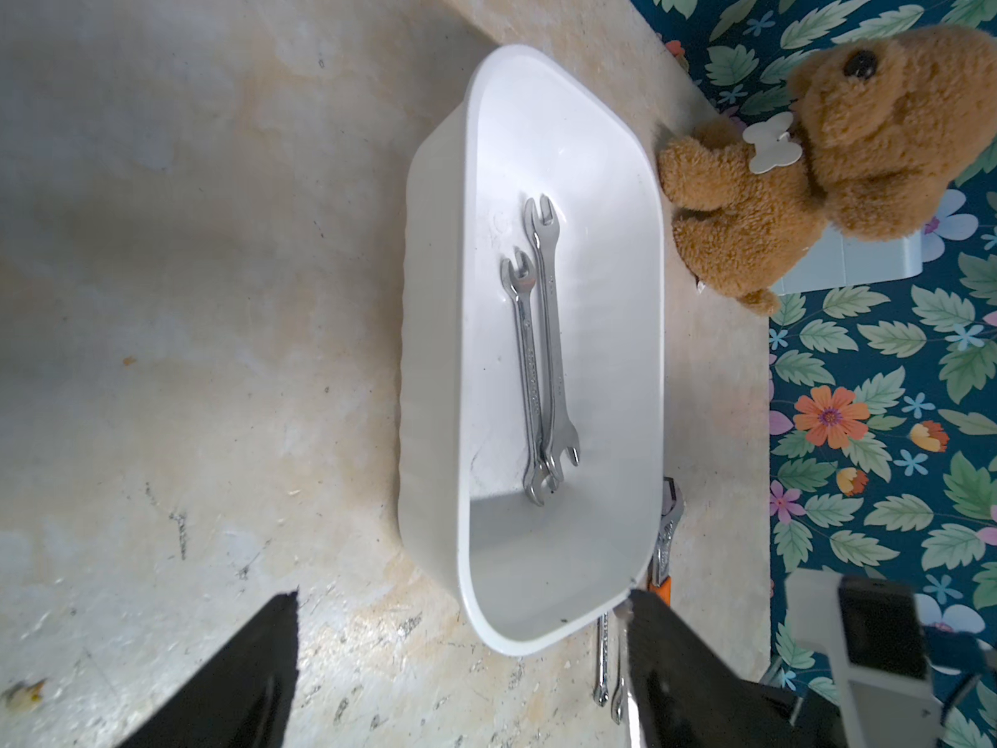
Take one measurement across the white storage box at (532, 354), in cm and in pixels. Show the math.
Real size: about 23.8 cm
Edges: (526, 653), (540, 53)
Size in pixels = sqrt((540 - 526)^2 + (653 - 53)^2) = 600 px
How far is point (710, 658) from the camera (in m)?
0.07
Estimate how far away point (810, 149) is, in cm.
34.3
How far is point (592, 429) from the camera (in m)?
0.27
